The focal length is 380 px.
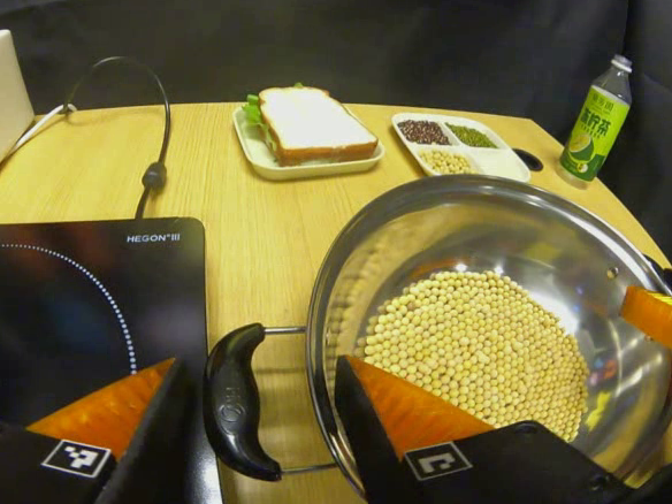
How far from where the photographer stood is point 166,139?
37.0 cm

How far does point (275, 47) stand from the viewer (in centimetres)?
50.7

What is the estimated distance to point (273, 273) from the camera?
0.271 metres

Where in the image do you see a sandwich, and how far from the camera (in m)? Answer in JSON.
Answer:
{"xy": [313, 126], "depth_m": 0.375}

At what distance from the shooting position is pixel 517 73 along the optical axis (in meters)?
0.666

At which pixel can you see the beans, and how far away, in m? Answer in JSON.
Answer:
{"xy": [478, 348], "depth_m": 0.227}

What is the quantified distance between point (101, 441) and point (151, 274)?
0.137 m

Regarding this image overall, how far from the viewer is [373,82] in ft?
1.987

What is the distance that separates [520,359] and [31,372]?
0.293 meters

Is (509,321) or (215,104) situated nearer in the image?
(509,321)

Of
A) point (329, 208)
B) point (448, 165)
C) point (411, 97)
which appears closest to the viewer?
point (329, 208)

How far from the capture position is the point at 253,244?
289 millimetres

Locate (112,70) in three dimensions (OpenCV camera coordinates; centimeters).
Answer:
(-35.4, -32.9, 44.4)

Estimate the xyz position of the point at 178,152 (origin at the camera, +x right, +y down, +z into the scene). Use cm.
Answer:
(-17.2, -12.4, 36.5)

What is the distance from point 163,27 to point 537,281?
0.615 metres

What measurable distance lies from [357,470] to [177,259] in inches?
6.60

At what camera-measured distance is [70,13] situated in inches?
13.23

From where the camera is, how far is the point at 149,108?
43.1 cm

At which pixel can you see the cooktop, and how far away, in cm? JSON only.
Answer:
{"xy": [23, 330], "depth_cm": 14.0}
